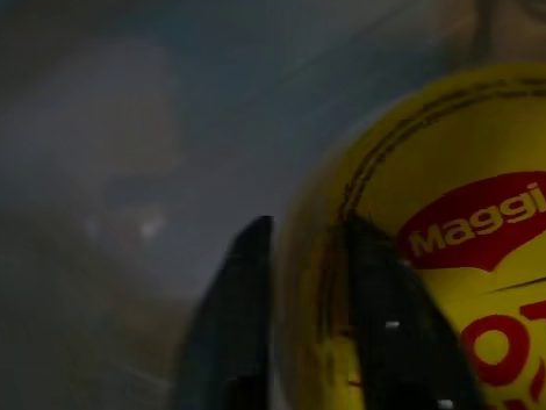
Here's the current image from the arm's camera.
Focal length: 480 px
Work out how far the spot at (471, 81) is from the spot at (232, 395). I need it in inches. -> 3.2 inches
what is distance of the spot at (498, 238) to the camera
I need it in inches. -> 4.0 inches
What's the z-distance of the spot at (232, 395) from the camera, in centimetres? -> 6.7 centimetres
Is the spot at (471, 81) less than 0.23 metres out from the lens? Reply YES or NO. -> YES
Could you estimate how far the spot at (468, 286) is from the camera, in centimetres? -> 10.4 centimetres
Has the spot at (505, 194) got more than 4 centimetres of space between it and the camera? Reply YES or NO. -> YES
